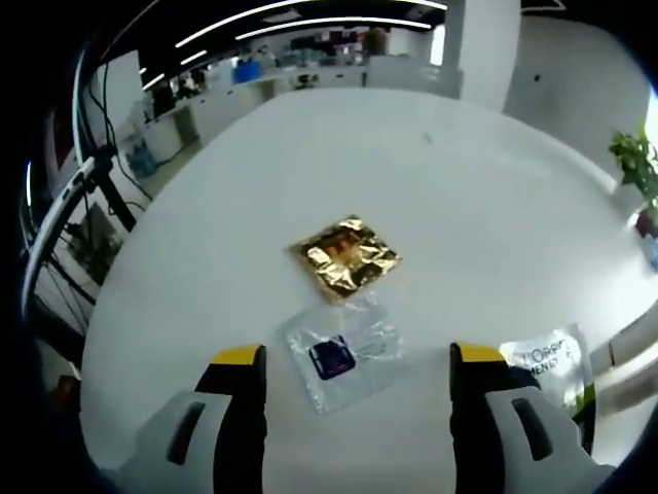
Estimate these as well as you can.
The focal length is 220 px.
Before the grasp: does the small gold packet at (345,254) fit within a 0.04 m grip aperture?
nope
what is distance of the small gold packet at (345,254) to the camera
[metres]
It's 0.165 m away.
